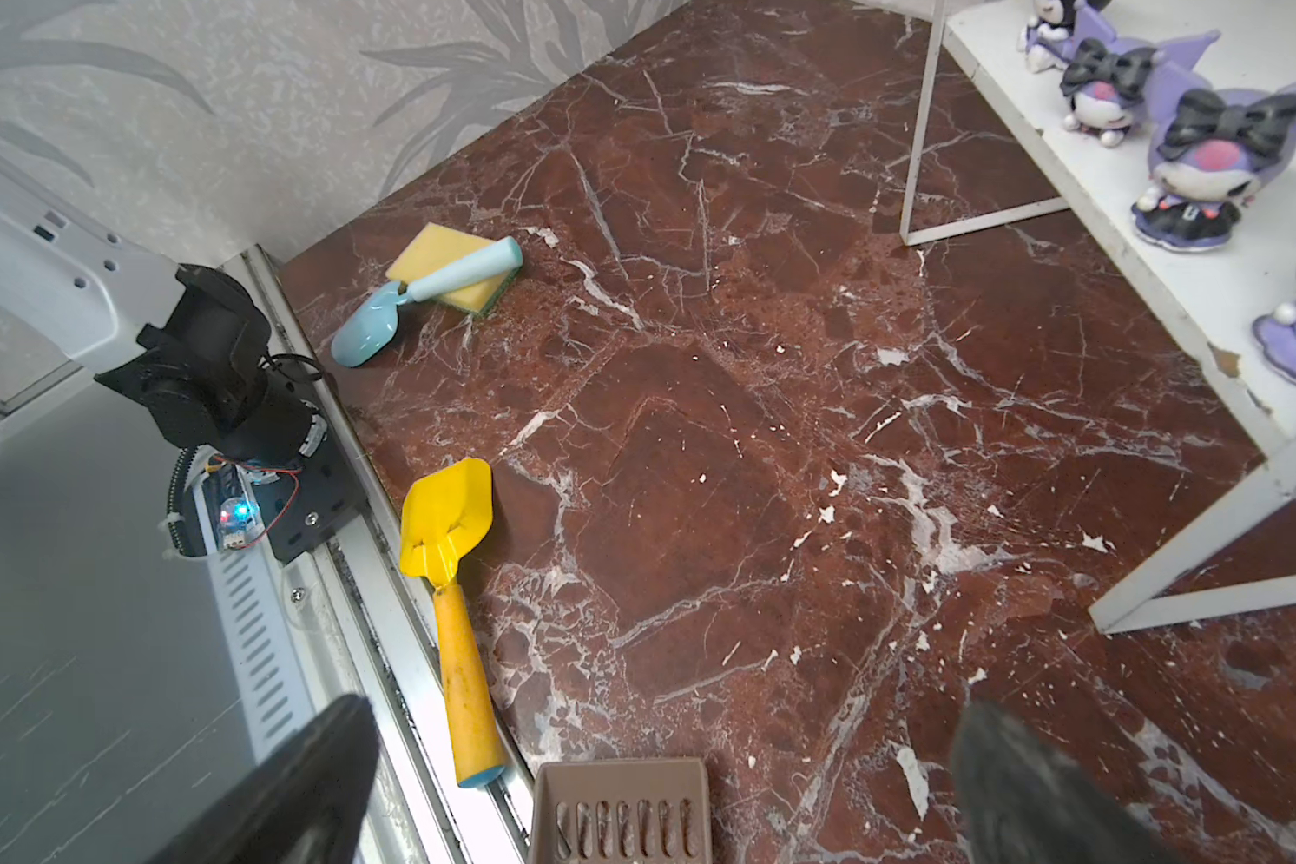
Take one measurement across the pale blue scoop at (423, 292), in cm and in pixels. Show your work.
Real size ~ 20.0 cm
Endpoints: (331, 349), (512, 238)
Apparent size = sqrt((512 - 331)**2 + (349 - 238)**2) = 212 px
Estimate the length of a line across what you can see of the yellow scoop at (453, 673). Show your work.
Real size ~ 19.0 cm
Endpoints: (442, 470), (459, 784)
Apparent size = sqrt((459 - 442)**2 + (784 - 470)**2) = 314 px
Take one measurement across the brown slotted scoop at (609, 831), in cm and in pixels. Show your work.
Real size ~ 8.8 cm
Endpoints: (533, 831), (709, 831)
Apparent size = 709 - 533 = 176 px
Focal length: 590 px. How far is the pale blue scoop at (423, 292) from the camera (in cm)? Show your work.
Distance from the camera = focal length * real size / apparent size = 590 * 20.0 / 212 = 55.7 cm
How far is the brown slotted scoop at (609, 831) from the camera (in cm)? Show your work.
Distance from the camera = focal length * real size / apparent size = 590 * 8.8 / 176 = 29.5 cm
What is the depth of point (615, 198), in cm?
59.0
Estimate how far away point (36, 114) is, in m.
0.526
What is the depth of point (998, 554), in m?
0.333
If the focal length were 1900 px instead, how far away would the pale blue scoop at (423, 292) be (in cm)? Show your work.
Distance from the camera = focal length * real size / apparent size = 1900 * 20.0 / 212 = 179.2 cm
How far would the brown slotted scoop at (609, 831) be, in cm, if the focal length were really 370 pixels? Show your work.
Distance from the camera = focal length * real size / apparent size = 370 * 8.8 / 176 = 18.5 cm
